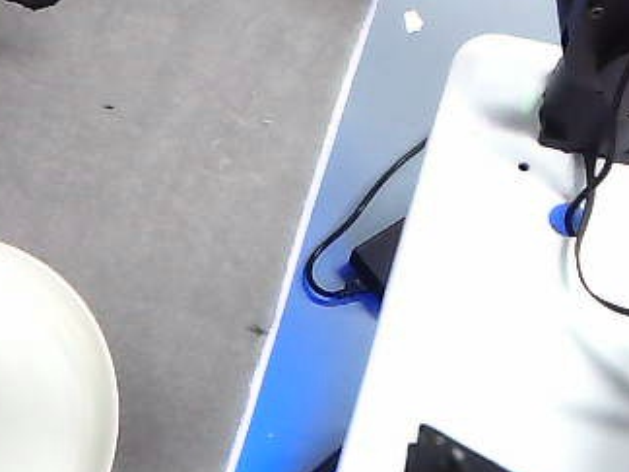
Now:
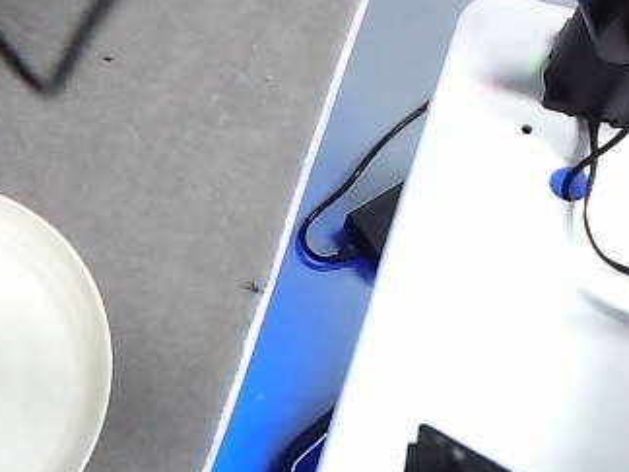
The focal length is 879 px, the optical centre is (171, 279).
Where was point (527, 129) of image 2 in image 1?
[524, 166]
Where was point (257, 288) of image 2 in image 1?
[261, 330]
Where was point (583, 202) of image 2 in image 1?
[576, 242]
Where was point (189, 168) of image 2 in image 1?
[191, 212]
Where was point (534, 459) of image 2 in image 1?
out of view
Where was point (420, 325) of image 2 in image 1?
[425, 363]
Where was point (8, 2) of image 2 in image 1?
[11, 55]
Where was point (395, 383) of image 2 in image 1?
[401, 422]
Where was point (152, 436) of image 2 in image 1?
out of view
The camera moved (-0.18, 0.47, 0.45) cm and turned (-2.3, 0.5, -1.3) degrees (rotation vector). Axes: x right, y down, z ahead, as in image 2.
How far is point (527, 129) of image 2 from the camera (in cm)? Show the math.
In image 1: (524, 166)
Lens distortion: small
Without the rotation = (524, 166) rotated by (2.3, -0.5, 1.3) degrees = (520, 138)
Disparity in y = 138 − 129 = 9 px, too small to triangulate
Estimated depth ≈ 47.7 cm
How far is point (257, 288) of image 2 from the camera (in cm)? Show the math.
In image 1: (261, 330)
Lens distortion: small
Without the rotation = (261, 330) rotated by (2.3, -0.5, 1.3) degrees = (252, 297)
Disparity in y = 297 − 288 = 9 px, too small to triangulate
Estimated depth ≈ 46.2 cm
